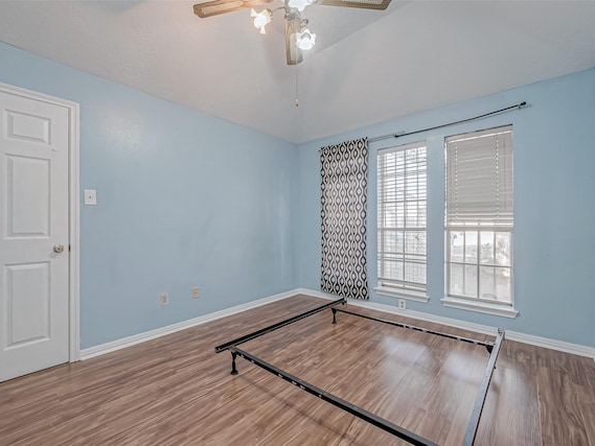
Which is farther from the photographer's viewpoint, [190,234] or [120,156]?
[190,234]

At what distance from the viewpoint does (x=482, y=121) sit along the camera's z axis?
3.10 metres

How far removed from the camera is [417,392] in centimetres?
201

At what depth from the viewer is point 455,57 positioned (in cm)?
271

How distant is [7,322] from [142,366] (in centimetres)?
108

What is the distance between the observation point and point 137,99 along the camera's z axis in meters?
2.82

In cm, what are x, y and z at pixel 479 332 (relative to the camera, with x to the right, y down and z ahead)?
(203, 122, 307)

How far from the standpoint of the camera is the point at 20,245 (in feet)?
7.03

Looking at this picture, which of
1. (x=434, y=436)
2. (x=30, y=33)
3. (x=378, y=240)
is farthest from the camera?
(x=378, y=240)

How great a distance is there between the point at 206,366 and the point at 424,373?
6.05ft

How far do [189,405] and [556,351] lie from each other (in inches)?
130

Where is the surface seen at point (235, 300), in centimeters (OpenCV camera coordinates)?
(-88, 109, 378)

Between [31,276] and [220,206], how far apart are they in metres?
1.97

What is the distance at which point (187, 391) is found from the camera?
6.51 feet

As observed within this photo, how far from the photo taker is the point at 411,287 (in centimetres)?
367

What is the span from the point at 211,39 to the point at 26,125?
1752mm

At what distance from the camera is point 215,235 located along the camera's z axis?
3558 millimetres

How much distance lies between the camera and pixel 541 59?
100 inches

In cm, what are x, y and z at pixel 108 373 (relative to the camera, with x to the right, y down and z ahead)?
(-158, 125, 220)

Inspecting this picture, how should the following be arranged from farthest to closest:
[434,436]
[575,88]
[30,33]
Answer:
[575,88], [30,33], [434,436]

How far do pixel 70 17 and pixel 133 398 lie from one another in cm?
294

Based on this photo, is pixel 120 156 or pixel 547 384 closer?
pixel 547 384

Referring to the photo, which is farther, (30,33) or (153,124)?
(153,124)
